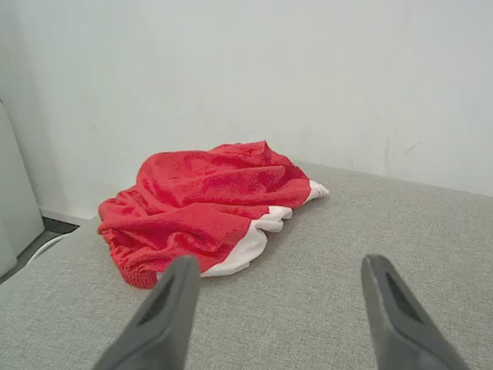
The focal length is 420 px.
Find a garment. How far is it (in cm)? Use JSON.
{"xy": [164, 221], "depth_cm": 32.9}
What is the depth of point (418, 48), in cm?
60.0
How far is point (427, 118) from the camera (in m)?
0.64
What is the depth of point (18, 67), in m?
0.84
